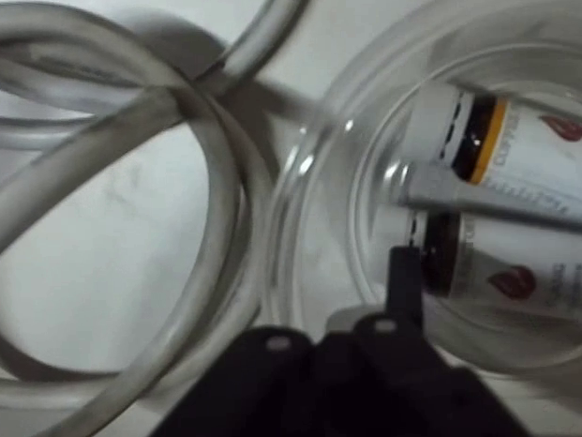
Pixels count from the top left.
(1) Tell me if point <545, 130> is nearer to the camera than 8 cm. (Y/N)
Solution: N.
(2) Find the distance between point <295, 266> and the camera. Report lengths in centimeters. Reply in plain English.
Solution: The camera is separated from point <295, 266> by 20.5 cm.
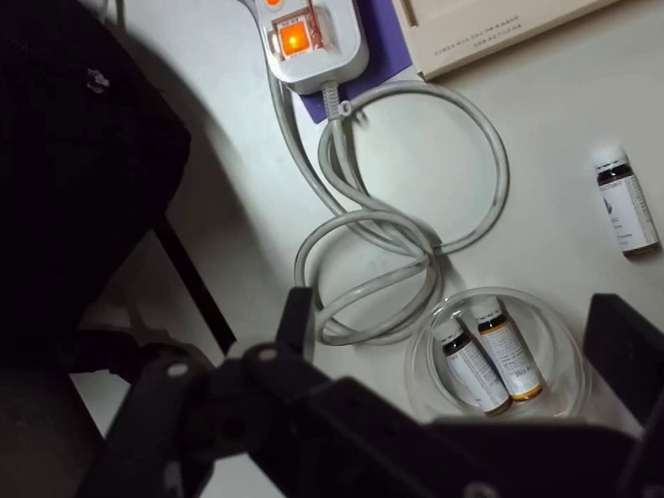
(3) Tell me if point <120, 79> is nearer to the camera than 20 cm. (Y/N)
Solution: N.
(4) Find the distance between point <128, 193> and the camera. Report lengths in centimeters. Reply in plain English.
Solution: The camera is separated from point <128, 193> by 39.6 cm.
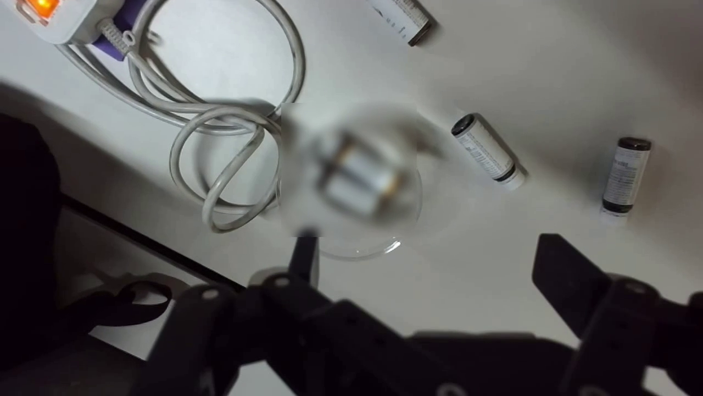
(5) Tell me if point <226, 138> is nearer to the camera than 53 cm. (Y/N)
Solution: Y.
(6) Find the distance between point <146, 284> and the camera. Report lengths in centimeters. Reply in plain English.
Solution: The camera is separated from point <146, 284> by 44.9 cm.
